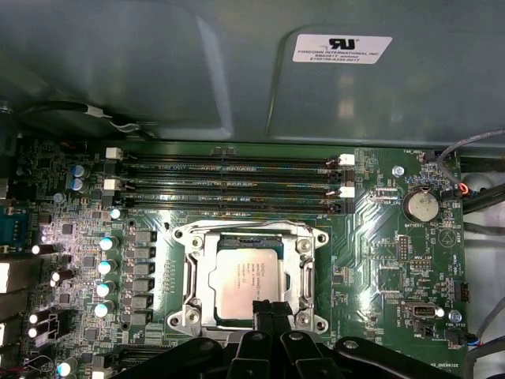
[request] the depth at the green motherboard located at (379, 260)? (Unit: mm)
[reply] 205 millimeters.
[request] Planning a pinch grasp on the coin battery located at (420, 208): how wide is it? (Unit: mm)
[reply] 23 millimeters.
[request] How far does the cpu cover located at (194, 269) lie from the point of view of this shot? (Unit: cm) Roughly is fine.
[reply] 20 centimeters.
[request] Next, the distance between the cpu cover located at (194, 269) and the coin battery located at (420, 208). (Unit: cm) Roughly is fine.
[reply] 15 centimeters.
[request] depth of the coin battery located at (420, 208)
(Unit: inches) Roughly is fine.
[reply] 8 inches.
